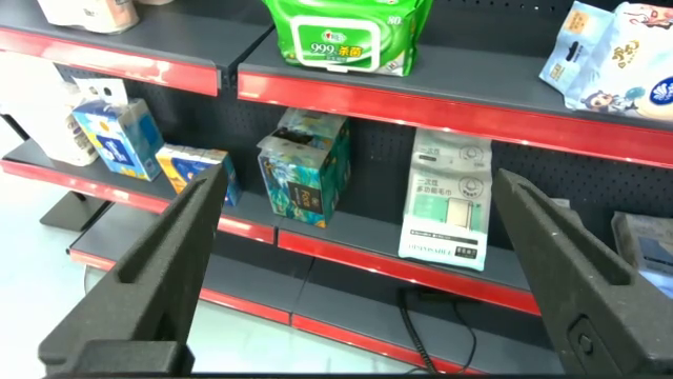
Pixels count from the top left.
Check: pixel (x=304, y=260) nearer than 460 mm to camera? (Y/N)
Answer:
N
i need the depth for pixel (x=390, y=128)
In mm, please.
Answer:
roughly 797 mm
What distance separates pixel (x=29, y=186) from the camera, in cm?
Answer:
roughly 145.2 cm
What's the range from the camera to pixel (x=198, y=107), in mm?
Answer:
roughly 852 mm
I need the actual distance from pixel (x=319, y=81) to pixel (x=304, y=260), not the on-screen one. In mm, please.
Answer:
roughly 722 mm
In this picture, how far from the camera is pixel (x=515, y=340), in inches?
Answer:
roughly 38.0 in
